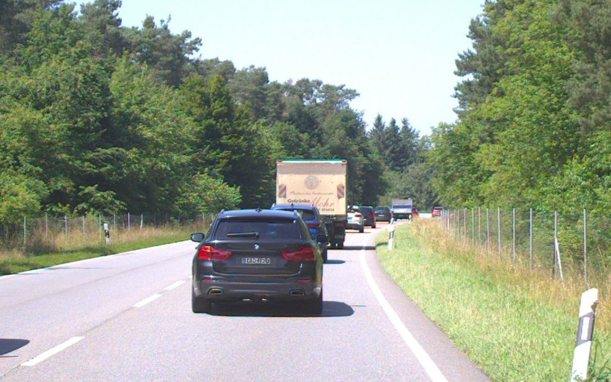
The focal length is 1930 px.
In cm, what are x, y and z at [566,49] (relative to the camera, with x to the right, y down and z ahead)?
(869, -469, 6453)

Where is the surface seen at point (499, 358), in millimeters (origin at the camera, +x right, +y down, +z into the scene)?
(1854, 1593, 18472)

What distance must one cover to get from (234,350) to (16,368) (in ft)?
10.2

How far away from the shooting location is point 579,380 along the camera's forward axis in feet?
50.3

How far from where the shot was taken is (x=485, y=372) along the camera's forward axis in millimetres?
17903

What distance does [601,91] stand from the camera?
56267mm

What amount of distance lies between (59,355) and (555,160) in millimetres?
47988

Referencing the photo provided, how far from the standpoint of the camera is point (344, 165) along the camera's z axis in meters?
69.1

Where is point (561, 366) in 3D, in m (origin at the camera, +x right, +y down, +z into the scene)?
(2.26, 1.54, 17.09)

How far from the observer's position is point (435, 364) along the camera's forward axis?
737 inches

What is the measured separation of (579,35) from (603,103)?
7.47 feet

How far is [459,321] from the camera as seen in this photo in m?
24.4

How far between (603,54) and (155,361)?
136ft

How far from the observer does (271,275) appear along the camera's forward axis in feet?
84.9

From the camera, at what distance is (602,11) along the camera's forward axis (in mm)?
56515

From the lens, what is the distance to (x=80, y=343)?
825 inches
